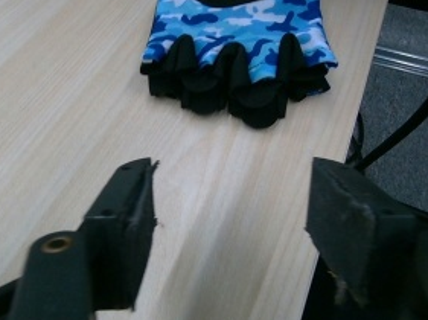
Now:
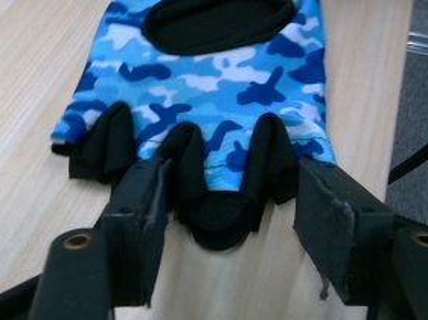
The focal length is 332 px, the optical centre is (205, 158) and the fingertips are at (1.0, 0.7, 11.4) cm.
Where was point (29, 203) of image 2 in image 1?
[103, 116]
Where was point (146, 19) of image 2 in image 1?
out of view
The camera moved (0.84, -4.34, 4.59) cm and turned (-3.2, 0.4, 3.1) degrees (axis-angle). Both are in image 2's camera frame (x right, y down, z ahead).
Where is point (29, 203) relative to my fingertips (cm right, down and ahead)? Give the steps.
Same point in image 1: (103, 116)
Lens distortion: small
Without the rotation = (103, 116) rotated by (3.2, -0.4, -3.1) degrees = (97, 103)
Shift in y = 103 - 203 = -100 px
Pixels from centre = 103 - 158 = -55 px
Depth = (focal length * move down - pixels from centre * move ahead) / shift = (332 * (-4.34) - (-55) * 4.59) / (-100) = (-1440.88 - (-252.45)) / (-100) = -1188.43 / (-100) = 11.9 cm
Right of the camera = (x - centre x) * depth / focal length = (29 - 205) * 11.9 / 332 = -6.3 cm
Down from the camera = (y - centre y) * depth / focal length = (203 - 158) * 11.9 / 332 = 1.6 cm
Offset = (right, down, depth) - fingertips = (-6.3, 1.6, 11.9) - (1.0, 0.7, 11.4) = (-7.3, 0.9, 0.5) cm
Would closing now pinch that exact spot? no
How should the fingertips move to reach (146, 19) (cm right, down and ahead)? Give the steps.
Same point in image 1: out of view, so can't triangulate
Depth by eye: about 14.8 cm
Right of the camera = (x - centre x) * depth / focal length = (146 - 205) * 14.8 / 332 = -2.6 cm
Down from the camera = (y - centre y) * depth / focal length = (19 - 158) * 14.8 / 332 = -6.2 cm
Offset = (right, down, depth) - fingertips = (-2.6, -6.2, 14.8) - (1.0, 0.7, 11.4) = (-3.6, -6.9, 3.4) cm
Would closing now pinch that exact spot? no
